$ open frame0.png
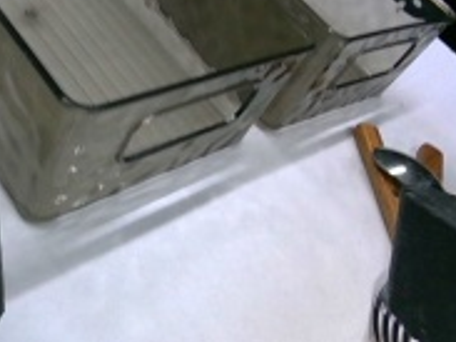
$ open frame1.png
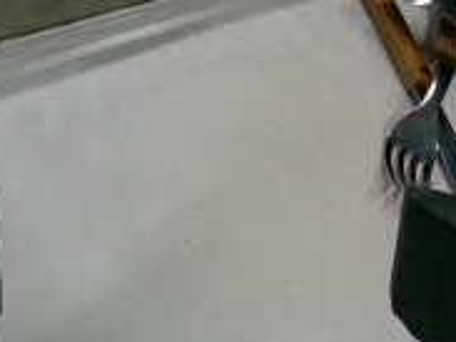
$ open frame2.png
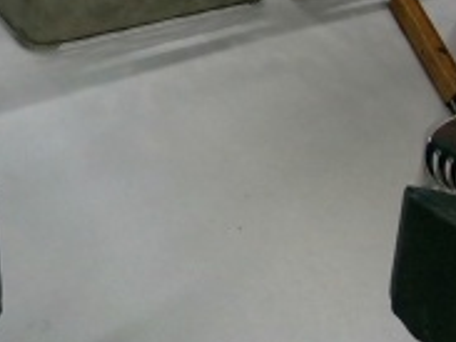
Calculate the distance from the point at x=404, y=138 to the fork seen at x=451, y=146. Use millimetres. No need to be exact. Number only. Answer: 21
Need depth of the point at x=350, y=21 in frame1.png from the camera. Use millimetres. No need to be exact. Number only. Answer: 318
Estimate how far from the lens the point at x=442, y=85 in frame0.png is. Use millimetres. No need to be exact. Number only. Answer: 506
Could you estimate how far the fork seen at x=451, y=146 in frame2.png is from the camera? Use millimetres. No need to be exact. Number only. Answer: 267
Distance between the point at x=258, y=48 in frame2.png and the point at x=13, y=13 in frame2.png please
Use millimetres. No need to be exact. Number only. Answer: 119
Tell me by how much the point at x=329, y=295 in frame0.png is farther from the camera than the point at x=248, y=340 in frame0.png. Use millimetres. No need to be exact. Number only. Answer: 41
